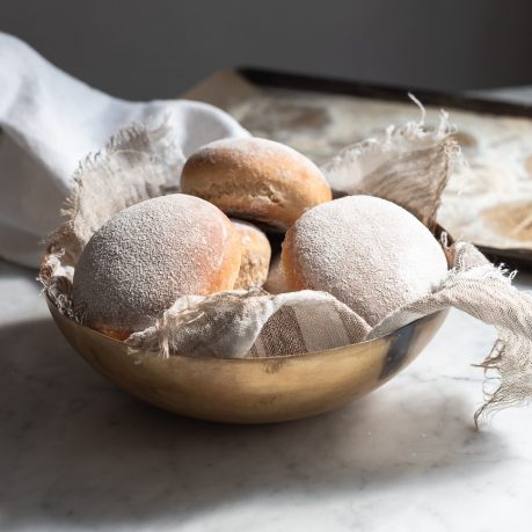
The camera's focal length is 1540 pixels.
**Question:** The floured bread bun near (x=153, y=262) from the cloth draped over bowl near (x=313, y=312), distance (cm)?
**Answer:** roughly 10.2 cm

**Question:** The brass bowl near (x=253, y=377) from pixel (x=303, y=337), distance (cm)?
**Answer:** roughly 4.3 cm

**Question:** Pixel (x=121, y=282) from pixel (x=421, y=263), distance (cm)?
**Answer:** roughly 18.2 cm

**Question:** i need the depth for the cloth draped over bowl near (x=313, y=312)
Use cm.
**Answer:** About 90.1 cm from the camera.

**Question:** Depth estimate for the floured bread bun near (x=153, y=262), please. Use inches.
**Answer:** Depth: 36.4 in.

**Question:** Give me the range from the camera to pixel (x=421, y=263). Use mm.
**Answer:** 942 mm or so.

